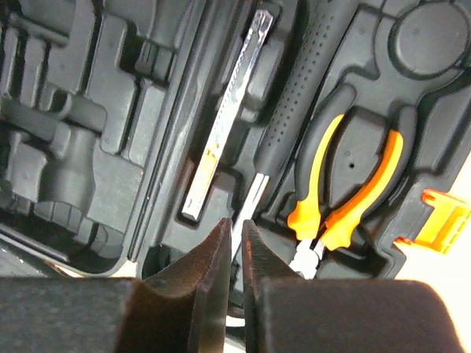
the tool case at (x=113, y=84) lateral side relative to the gripper = left
remaining stroke from fingertips to the tool case (centimetres) = 9
Euclidean distance to the dotted black handle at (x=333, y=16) from fingertips (centimetres) = 12
